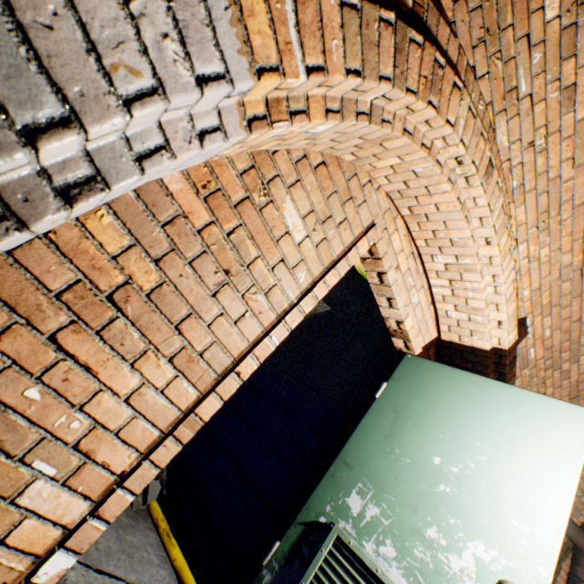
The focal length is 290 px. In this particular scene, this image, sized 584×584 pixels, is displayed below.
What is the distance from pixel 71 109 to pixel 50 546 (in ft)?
4.34

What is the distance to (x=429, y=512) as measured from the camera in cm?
151

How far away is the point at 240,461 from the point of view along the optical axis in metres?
2.67

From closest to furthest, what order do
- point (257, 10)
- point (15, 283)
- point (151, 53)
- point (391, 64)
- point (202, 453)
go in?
point (151, 53)
point (257, 10)
point (15, 283)
point (391, 64)
point (202, 453)

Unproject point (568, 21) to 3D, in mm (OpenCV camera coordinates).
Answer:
(1566, -1530, 1651)

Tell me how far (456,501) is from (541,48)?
256 cm

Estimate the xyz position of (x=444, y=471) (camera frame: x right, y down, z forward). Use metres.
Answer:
(0.84, 0.99, 1.61)

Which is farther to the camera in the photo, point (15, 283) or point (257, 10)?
point (15, 283)

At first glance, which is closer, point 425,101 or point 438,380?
point 425,101

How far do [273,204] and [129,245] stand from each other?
24.7 inches

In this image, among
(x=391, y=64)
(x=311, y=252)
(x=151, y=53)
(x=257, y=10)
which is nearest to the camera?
(x=151, y=53)

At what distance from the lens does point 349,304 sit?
3523mm

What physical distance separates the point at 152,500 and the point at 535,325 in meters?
3.62

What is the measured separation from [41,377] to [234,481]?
2.16 metres

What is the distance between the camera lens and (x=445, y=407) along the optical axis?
188 cm

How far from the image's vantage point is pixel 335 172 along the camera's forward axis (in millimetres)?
1553

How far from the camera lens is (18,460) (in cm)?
89

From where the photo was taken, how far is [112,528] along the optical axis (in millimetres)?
1700

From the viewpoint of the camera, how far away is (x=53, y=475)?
952 mm

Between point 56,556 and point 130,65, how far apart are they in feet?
4.70

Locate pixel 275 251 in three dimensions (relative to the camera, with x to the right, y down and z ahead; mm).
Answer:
(-80, -192, 1379)

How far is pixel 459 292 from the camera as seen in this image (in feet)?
6.94

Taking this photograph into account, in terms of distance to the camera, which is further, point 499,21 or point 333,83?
point 499,21
